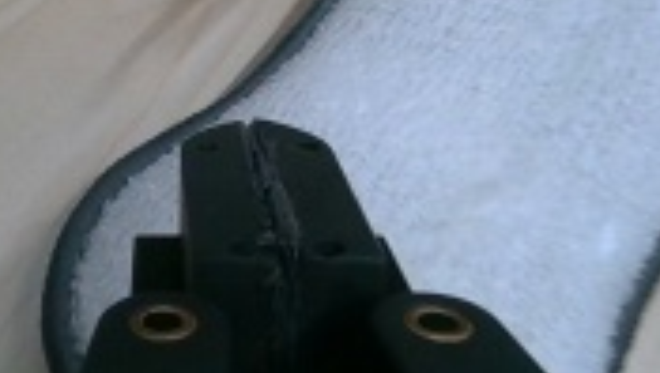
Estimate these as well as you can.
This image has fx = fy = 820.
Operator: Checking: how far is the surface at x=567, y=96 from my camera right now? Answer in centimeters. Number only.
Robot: 19.0
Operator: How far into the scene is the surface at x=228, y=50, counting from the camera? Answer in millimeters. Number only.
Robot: 181
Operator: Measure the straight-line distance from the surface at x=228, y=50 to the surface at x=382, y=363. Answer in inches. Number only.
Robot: 4.8
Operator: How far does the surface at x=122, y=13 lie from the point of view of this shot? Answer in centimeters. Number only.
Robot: 17.7
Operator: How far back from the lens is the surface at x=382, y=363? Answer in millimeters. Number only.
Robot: 72
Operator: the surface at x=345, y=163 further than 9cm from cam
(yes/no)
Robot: yes
